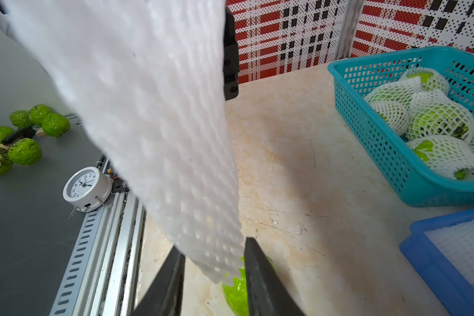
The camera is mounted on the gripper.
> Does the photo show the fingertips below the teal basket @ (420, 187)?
yes
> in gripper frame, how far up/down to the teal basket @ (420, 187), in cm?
down 7.9 cm
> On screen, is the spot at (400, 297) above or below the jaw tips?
below
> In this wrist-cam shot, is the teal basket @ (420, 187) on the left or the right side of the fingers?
right
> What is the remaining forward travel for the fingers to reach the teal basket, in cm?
about 15.3 cm
